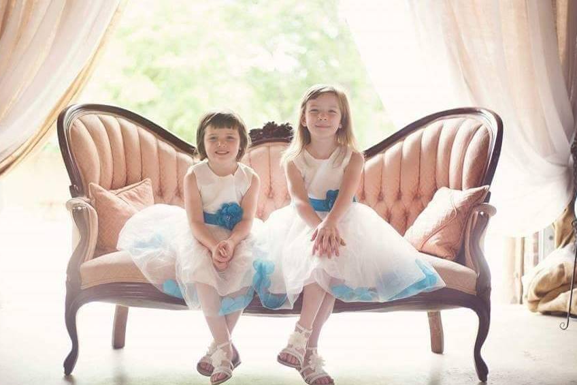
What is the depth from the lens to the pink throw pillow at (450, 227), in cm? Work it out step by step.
Edges: (485, 185), (448, 260)
Actual span across the line of sight ≈ 31.2 cm
Span in pixels = √((485 - 448)² + (260 - 185)²) = 84 px
Focal length ≈ 720 px
Depth = focal length × actual span / span in pixels = 720 × 31.2 / 84 = 267.4 cm
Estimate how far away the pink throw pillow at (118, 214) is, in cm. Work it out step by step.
Edges: (98, 184), (98, 256)
Actual span across the line of sight ≈ 27.8 cm
Span in pixels = 256 - 184 = 72 px
Depth = focal length × actual span / span in pixels = 720 × 27.8 / 72 = 278.0 cm
